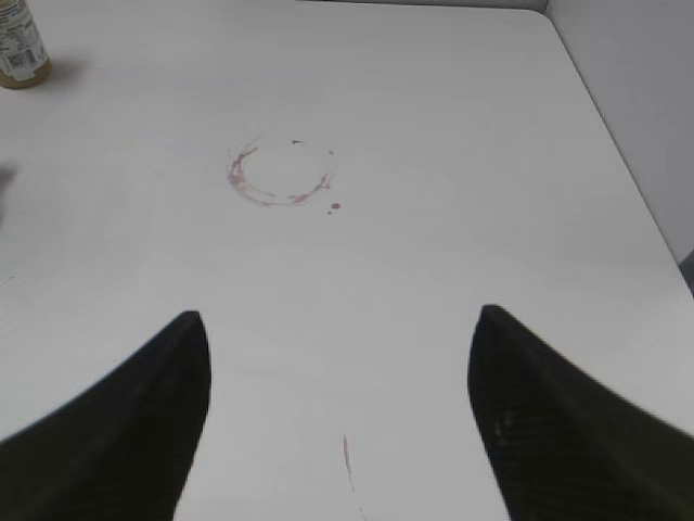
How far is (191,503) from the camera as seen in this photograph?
0.955 feet

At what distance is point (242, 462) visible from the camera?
306 millimetres

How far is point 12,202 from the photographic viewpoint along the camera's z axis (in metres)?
0.411

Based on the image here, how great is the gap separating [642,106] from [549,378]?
1.529ft

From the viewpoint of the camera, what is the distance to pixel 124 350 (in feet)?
1.123

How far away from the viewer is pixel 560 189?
0.463 meters

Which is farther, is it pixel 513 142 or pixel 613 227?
pixel 513 142

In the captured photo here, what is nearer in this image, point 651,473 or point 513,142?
point 651,473

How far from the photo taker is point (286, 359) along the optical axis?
346 millimetres

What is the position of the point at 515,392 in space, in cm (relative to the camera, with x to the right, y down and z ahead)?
(3.0, 2.7, 9.7)

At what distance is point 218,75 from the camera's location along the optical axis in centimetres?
53.0

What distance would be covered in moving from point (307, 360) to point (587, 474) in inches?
11.22

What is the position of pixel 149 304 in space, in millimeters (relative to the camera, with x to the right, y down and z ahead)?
(-136, 44, 364)

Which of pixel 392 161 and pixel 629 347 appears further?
pixel 392 161

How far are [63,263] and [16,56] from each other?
0.221 meters

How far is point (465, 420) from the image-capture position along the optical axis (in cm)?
33.0

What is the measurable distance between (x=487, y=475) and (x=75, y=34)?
562mm

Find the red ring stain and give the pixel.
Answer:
(281, 173)
